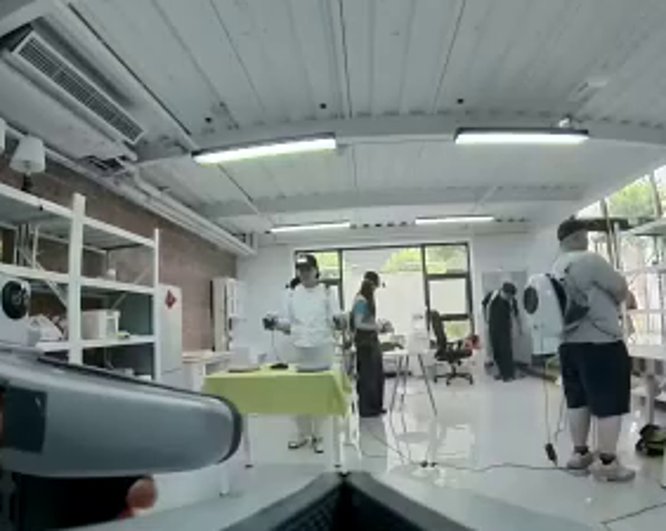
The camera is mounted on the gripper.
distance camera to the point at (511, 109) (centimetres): 284.5
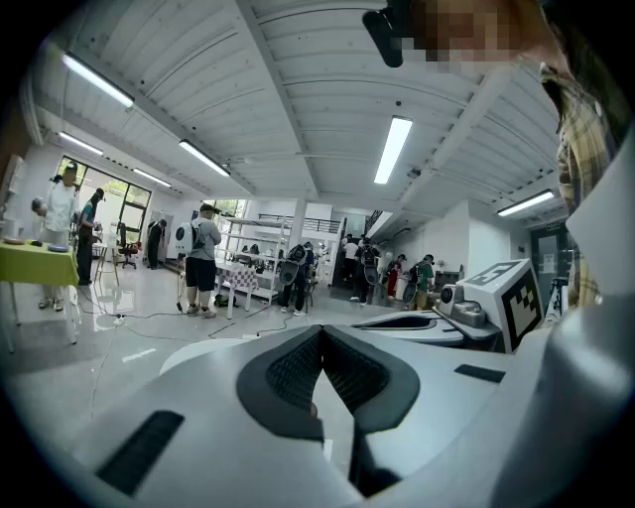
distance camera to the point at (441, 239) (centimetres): 309.0
